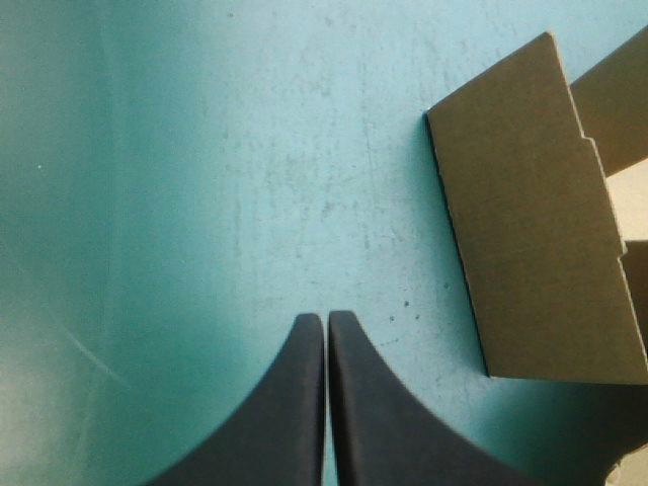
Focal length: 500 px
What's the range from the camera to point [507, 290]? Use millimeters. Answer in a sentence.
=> Measured from the camera, point [507, 290] is 295 millimeters away.
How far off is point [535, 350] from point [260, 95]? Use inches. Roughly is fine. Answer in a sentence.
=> The Euclidean distance from point [260, 95] to point [535, 350] measures 9 inches.
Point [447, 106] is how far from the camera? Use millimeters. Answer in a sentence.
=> The depth of point [447, 106] is 326 millimeters.
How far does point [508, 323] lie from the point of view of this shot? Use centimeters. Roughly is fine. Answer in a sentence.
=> Point [508, 323] has a depth from the camera of 30 centimeters.
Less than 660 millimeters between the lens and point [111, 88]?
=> yes
